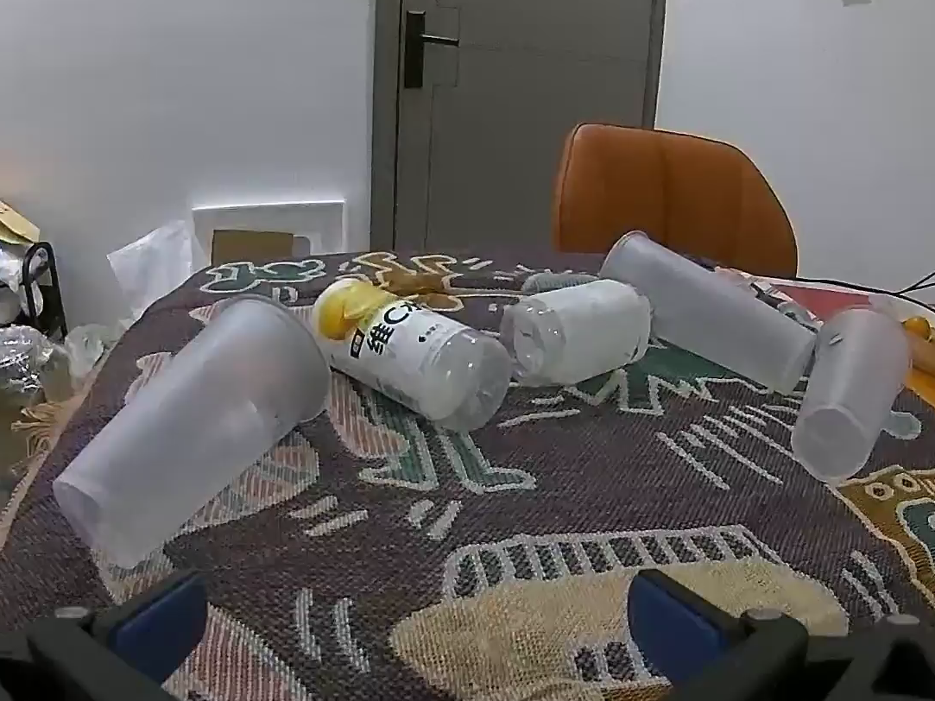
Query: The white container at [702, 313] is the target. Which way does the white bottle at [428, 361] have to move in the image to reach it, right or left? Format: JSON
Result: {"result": "right"}
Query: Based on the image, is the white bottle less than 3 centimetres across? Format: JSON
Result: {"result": false}
